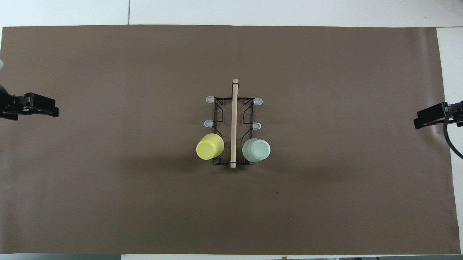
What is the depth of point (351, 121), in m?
0.85
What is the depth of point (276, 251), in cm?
81.4
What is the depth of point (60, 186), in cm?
83.5
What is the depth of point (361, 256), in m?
0.81
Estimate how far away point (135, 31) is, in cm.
89.3
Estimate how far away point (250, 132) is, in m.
0.84
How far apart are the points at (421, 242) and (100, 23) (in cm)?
134.4
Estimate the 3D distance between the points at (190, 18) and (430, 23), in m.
0.88
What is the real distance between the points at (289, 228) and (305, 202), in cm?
9.9
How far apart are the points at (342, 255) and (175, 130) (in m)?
0.69
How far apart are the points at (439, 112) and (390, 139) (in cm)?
44.4
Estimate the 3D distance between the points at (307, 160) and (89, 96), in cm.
79.0
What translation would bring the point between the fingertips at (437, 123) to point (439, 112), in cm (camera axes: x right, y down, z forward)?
-6.8, -1.8, -8.8
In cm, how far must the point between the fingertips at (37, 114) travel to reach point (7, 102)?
11.9
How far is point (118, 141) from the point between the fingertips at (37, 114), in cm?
30.7
